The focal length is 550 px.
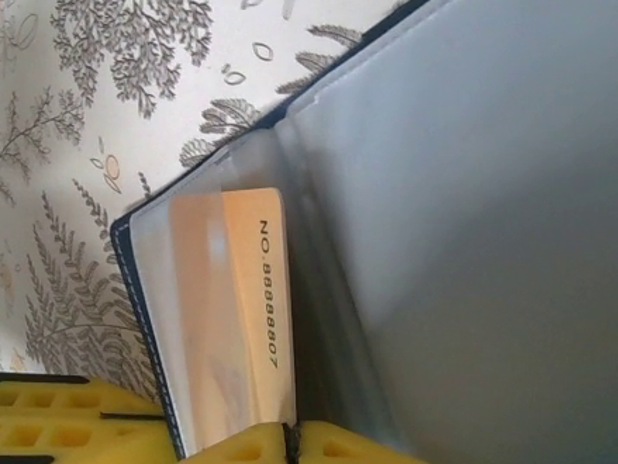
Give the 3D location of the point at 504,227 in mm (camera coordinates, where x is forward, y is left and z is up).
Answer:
(83, -29, 1)

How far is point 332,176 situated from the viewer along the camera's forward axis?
10.4 centimetres

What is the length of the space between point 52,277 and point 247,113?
0.133 m

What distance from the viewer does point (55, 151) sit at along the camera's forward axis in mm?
186

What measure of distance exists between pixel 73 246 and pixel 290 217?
11.0cm

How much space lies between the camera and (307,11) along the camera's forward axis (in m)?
0.101

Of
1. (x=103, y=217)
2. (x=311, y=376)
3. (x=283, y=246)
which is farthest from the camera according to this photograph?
(x=103, y=217)

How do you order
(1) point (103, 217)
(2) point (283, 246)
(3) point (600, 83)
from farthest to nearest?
(1) point (103, 217) > (2) point (283, 246) > (3) point (600, 83)

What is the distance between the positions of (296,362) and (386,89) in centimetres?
6.1

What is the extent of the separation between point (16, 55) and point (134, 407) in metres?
0.133

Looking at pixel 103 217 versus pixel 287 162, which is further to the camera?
pixel 103 217

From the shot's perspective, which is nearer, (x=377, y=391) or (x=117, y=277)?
(x=377, y=391)

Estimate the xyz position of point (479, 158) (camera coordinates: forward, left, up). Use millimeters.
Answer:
(84, -26, 11)

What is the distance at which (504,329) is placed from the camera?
0.086 meters

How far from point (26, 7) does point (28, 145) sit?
0.160 feet

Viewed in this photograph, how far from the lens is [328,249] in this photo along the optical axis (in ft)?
0.354

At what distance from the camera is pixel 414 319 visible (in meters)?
0.097

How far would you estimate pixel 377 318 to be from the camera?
103 mm

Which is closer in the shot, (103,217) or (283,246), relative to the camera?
(283,246)

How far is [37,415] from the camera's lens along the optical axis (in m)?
0.149

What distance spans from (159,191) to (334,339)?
0.214 ft

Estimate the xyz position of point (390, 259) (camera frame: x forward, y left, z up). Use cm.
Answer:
(9.8, -1.4, -0.5)

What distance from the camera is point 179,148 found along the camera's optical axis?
0.136 metres
